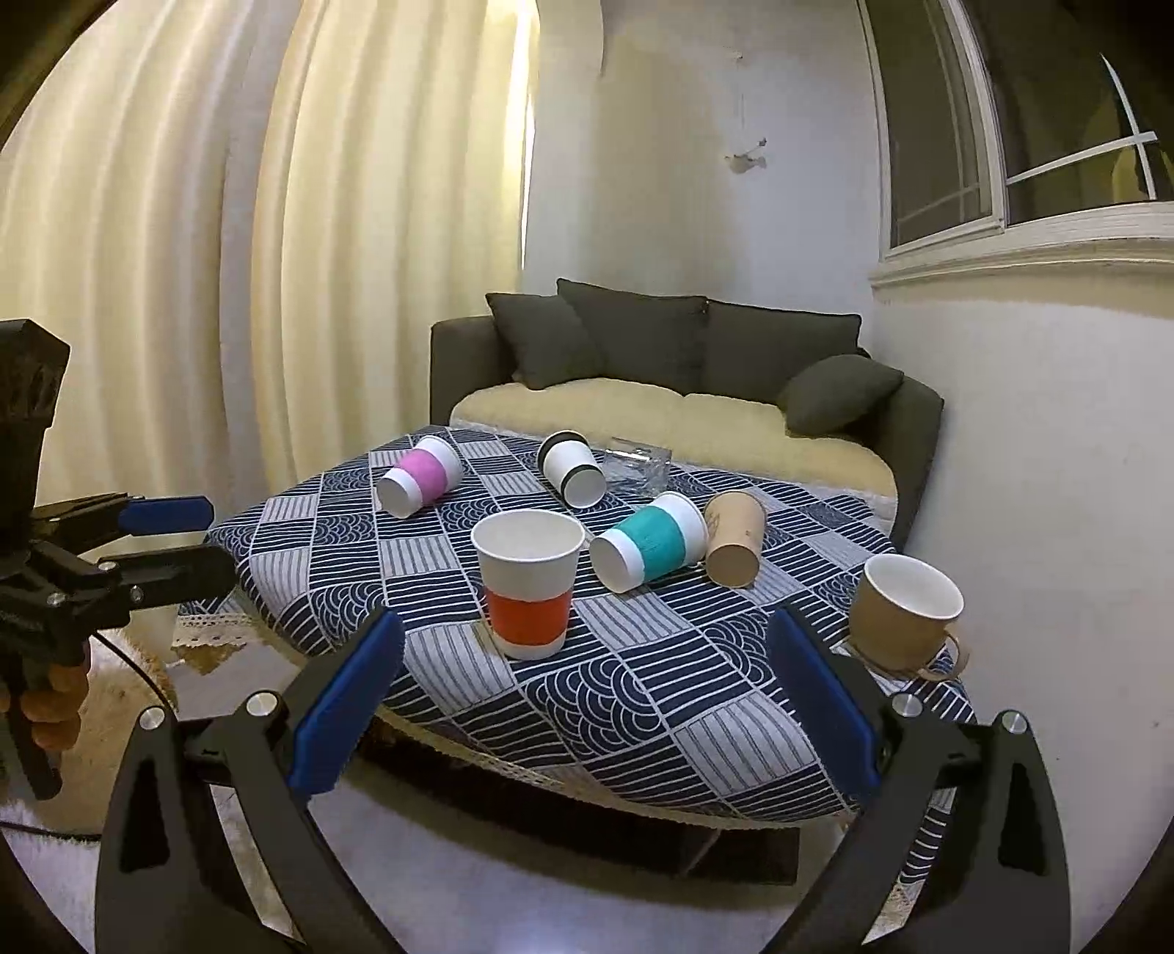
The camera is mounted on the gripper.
To grasp the orange-banded paper cup at (519, 561), the gripper must open about 0.060 m.
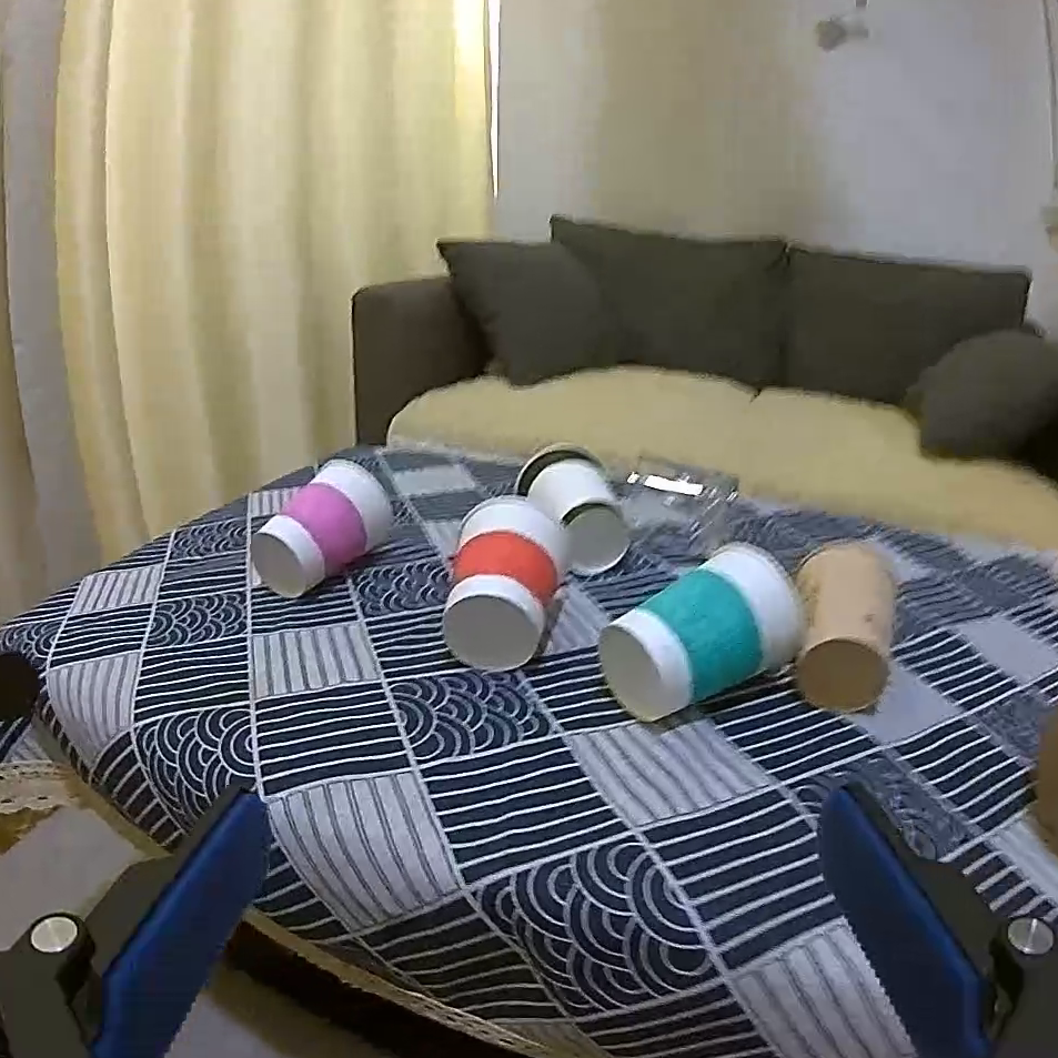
To grasp the red-banded cup at (512, 553), the gripper must open about 0.058 m.
